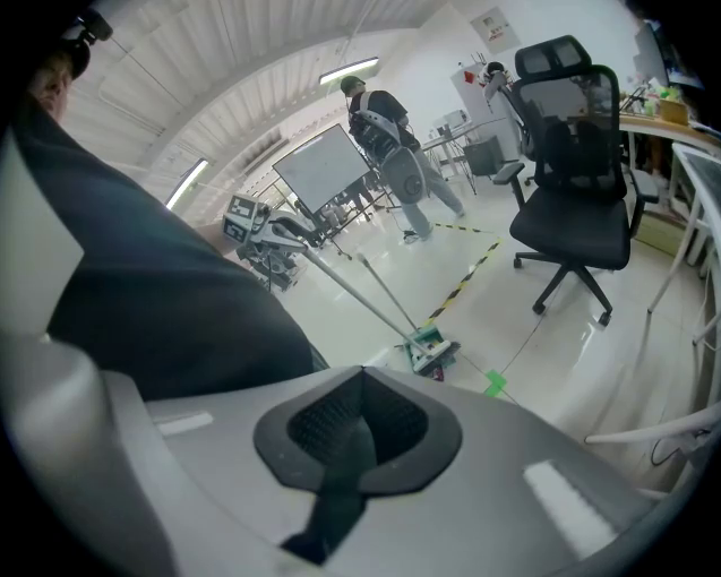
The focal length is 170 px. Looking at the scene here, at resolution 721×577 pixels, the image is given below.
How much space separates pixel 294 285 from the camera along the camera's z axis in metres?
3.44

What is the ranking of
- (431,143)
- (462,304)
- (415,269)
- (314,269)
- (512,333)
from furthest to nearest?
(314,269) → (431,143) → (415,269) → (462,304) → (512,333)

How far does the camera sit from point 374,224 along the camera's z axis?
303.5 cm

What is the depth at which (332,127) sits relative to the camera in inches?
74.16

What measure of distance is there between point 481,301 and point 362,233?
2.50m

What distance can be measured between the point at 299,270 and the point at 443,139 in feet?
11.98

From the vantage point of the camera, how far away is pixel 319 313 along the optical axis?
6.588ft

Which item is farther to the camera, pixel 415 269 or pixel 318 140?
pixel 318 140

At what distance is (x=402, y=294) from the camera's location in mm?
1385

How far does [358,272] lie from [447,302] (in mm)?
1258

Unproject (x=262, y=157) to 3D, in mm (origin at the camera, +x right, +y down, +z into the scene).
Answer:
(-2434, -3185, 3242)

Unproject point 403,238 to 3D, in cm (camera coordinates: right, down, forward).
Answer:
(53.0, -62.2, 202.4)

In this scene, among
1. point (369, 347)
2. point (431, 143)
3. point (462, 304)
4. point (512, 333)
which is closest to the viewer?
point (512, 333)

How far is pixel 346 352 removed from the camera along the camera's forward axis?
1323 millimetres

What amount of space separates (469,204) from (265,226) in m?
2.12

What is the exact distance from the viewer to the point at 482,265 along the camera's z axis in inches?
41.42

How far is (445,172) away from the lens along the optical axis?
265.8 cm

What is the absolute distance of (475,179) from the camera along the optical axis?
6.354 feet

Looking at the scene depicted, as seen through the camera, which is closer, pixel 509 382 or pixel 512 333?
pixel 509 382

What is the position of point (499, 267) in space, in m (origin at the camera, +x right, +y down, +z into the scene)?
(0.928, -0.136, 0.946)

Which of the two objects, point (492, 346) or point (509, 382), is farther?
point (492, 346)

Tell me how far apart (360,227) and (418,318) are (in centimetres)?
273.1

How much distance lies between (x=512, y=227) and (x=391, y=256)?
1.38 metres
